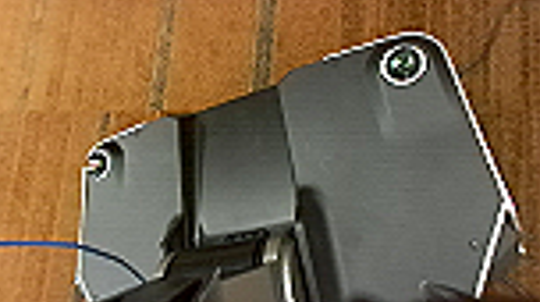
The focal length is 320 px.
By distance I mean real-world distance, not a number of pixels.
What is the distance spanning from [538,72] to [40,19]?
4.752 ft

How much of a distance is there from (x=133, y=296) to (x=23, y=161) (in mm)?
1252

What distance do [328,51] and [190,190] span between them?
455 mm

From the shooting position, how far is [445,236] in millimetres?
361

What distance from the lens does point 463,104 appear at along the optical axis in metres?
0.384

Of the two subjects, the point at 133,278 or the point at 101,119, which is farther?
the point at 101,119

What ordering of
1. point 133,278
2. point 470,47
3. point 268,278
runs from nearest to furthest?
point 268,278 < point 133,278 < point 470,47

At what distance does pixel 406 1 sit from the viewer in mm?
670

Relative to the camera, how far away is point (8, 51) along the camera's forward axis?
1.194 metres

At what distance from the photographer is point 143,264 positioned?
0.508m

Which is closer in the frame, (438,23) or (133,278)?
(133,278)

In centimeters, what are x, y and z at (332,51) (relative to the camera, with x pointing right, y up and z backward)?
(14.5, 23.2, -74.4)

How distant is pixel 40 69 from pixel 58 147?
11.92 inches

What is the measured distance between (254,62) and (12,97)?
37.22 inches

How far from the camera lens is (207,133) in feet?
1.868

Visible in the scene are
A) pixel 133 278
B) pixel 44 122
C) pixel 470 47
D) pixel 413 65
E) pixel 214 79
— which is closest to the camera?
pixel 413 65

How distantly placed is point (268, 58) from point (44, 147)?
818 mm

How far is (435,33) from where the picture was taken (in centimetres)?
65.4

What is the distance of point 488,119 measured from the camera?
0.604m

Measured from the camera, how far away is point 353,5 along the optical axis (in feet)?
2.339

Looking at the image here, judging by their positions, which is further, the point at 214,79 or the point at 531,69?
the point at 214,79

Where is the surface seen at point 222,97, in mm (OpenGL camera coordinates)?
(-122, 136, -816)

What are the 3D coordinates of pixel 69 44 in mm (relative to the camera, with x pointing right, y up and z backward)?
(-627, 334, -998)
